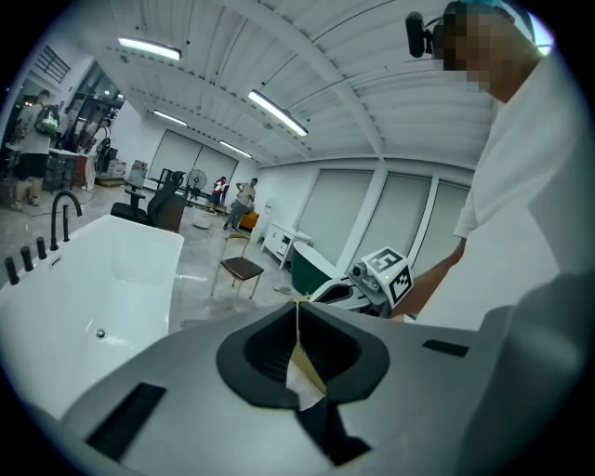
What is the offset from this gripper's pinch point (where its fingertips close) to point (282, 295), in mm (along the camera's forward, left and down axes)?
(1745, 204, 760)

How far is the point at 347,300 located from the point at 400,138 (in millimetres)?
2681

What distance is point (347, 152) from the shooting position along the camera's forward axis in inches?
101.86

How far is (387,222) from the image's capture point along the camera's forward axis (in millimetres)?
2066

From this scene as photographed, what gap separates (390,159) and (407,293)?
2.803m

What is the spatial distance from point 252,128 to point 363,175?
3.139 metres

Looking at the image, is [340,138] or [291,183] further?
[291,183]

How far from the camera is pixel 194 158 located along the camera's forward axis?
13.137 feet

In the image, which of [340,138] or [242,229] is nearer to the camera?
[340,138]

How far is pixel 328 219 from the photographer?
2.903 meters

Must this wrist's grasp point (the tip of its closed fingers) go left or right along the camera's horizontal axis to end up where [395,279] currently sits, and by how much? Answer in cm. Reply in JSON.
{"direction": "right", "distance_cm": 14.0}

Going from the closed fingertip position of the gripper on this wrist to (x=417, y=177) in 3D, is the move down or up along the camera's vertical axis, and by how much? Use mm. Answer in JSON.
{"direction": "up", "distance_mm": 1039}

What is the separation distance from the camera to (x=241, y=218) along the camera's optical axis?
13.548 ft

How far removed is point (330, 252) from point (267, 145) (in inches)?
149.42

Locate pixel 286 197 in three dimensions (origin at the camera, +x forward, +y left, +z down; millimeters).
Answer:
(3962, 276, -1129)

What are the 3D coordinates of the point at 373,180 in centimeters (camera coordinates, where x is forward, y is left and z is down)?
(225.3, -138.5, -100.7)

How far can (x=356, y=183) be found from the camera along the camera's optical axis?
260.3 cm

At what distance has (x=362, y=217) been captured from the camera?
90.18 inches

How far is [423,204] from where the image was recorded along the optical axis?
1.695m

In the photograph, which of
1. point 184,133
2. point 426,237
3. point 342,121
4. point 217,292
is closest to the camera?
point 217,292

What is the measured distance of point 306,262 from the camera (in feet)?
6.867

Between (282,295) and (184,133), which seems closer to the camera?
(282,295)

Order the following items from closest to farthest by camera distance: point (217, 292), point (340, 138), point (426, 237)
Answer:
point (217, 292) → point (426, 237) → point (340, 138)

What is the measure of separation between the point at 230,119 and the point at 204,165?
208.7 cm

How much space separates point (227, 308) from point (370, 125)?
9.705 feet

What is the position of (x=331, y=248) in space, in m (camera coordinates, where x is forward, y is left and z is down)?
(2.710, -0.690, 0.239)

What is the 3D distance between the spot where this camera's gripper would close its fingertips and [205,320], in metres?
1.322
